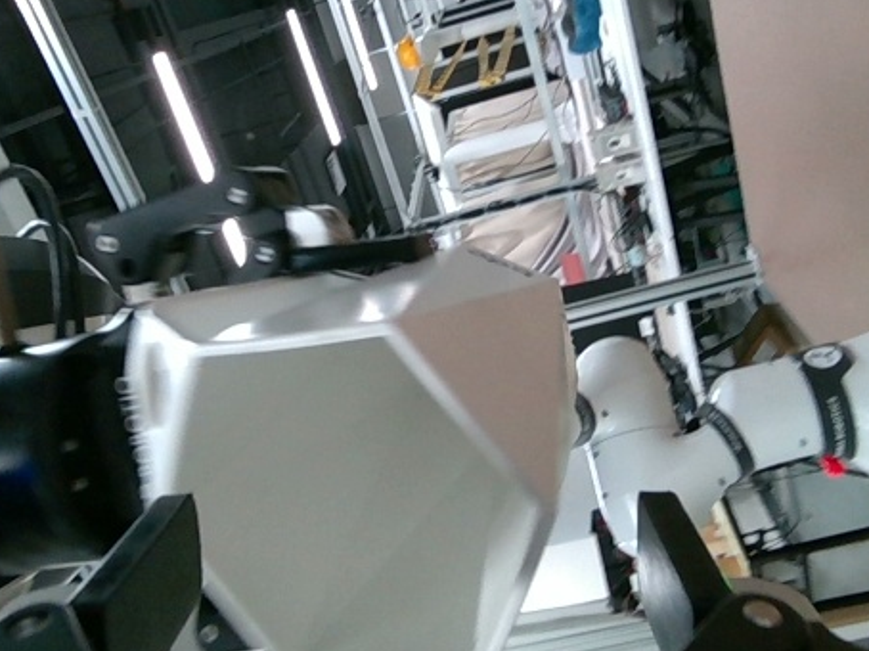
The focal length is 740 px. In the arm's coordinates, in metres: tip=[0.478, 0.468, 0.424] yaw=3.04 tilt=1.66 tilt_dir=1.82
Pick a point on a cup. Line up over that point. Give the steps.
Cup: at (347, 479)
Where the gripper would land: (518, 483)
Error right in the image ≈ 0.003 m
Error up in the image ≈ -0.015 m
Image right, in the arm's axes = (cos(yaw), sin(yaw)) = (cos(3.04), sin(3.04)) = (-0.995, 0.101)
Image up, in the arm's axes = (-sin(yaw), cos(yaw)) = (-0.101, -0.995)
Move = error right × image right + error up × image up = 0.003 × (-0.995, 0.101) + (-0.015) × (-0.101, -0.995) = (-0.001, 0.015) m
Goal = tip + move = (0.478, 0.468) + (-0.001, 0.015) = (0.477, 0.483) m
Distance to move = √((-0.001)² + 0.015²) = 0.015 m
Lined up before the move (within 0.02 m)? 0.015 < 0.02, so yes
